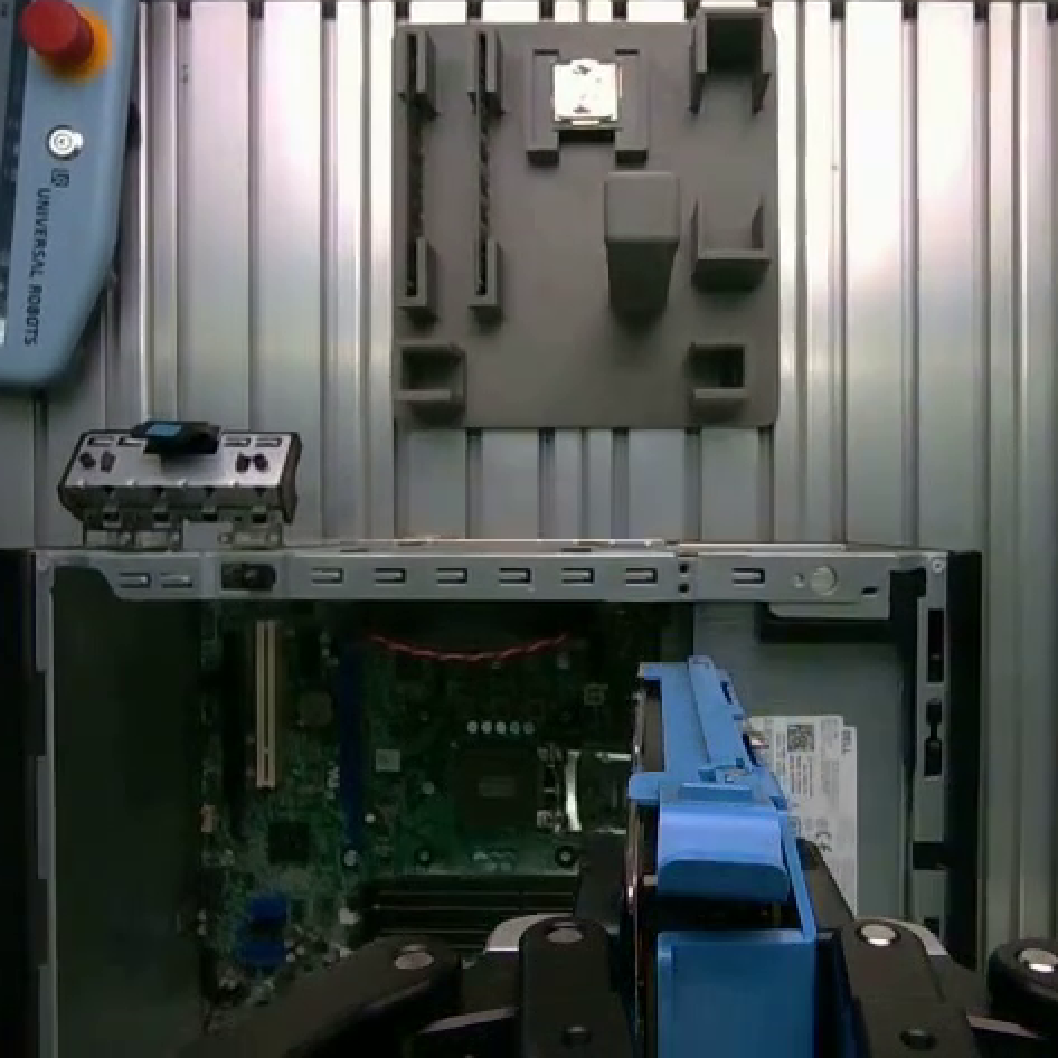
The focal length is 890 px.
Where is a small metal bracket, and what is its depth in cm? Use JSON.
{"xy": [180, 475], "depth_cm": 34.9}
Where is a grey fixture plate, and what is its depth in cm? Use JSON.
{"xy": [587, 220], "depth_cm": 47.4}
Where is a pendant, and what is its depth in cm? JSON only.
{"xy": [21, 186], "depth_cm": 44.4}
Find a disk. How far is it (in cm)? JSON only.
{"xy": [705, 799], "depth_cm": 13.6}
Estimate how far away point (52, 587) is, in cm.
31.4
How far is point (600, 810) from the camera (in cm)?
46.4
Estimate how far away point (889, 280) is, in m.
0.485
